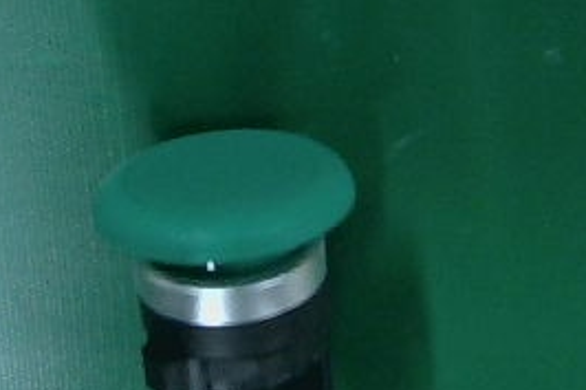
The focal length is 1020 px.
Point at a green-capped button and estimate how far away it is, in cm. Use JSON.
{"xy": [228, 197], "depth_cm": 15.3}
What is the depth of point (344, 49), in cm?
16.4
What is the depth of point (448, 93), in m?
0.166
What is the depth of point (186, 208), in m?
0.151
